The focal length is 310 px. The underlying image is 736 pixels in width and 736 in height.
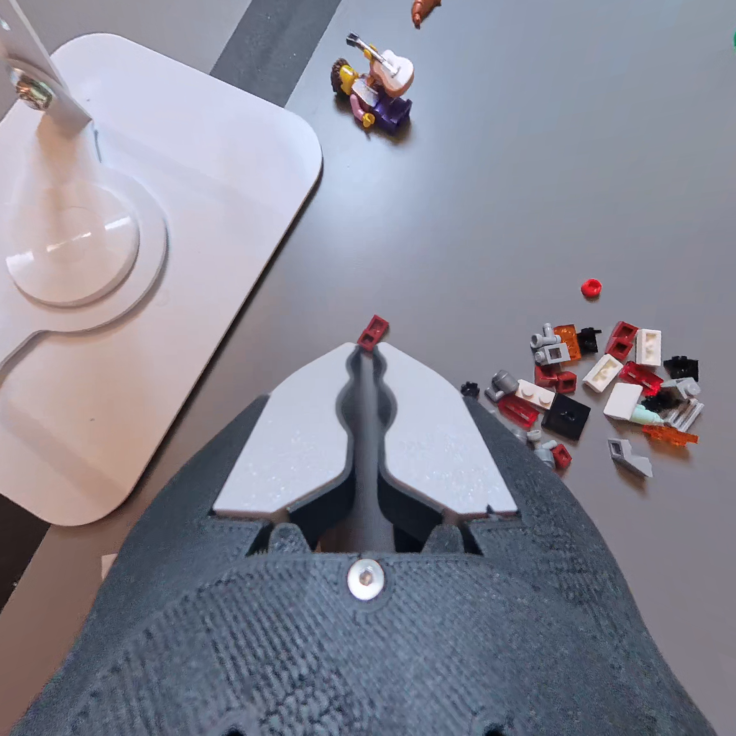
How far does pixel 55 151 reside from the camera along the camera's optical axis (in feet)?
0.512

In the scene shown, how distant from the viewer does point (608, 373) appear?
13.8 centimetres

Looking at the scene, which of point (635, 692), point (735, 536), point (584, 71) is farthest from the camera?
point (584, 71)

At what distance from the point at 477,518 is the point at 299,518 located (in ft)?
0.121

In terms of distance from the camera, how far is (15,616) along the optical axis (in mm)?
135

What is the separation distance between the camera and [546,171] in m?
0.156

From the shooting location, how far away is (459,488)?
6.8 cm

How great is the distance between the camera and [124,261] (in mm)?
144

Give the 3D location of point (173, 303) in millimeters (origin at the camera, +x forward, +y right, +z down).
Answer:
(149, -94, -31)

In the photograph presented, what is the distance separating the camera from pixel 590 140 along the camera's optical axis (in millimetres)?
158

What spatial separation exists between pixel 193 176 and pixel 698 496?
279mm

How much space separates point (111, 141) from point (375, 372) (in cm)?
18.5

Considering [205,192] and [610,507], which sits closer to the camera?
[610,507]

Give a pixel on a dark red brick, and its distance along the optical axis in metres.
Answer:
(373, 331), 0.147 metres

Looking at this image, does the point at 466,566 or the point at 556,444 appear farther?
the point at 556,444

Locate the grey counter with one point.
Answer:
[518, 179]

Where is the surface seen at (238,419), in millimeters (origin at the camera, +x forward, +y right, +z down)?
(87, -36, 14)

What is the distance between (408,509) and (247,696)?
4.0 cm

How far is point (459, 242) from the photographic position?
0.153m
